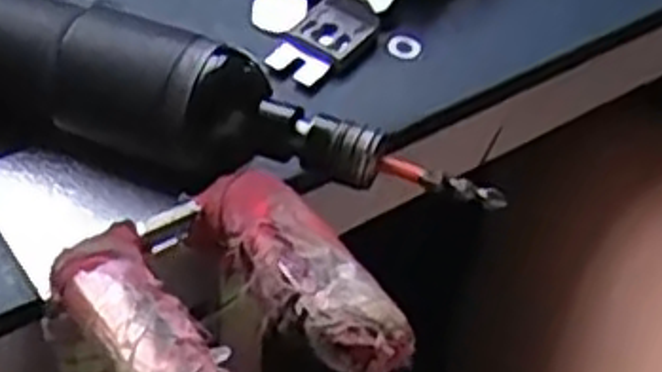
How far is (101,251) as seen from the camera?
0.919 ft

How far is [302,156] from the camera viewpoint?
0.319m

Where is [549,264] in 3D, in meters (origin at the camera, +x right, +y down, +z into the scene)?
(0.102, 0.037, 0.511)

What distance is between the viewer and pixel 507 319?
54.8 cm

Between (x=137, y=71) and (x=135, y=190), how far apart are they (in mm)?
40

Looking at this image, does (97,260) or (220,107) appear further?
(220,107)

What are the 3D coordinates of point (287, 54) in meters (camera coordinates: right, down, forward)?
(-0.016, -0.047, 0.385)

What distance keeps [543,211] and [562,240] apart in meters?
0.021

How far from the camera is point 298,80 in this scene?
37.9cm

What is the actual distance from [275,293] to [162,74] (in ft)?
0.248

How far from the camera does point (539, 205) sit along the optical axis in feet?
1.572

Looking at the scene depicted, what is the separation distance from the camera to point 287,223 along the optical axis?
11.47 inches

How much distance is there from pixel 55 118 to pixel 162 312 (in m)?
0.091

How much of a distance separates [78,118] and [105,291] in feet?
0.250

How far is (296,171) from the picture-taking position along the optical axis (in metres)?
0.323

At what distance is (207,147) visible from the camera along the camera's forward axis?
31.8cm

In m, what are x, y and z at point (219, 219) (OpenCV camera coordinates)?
(-0.032, 0.009, 0.299)

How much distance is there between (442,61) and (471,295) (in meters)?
0.175

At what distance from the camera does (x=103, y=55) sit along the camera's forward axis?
31.7cm
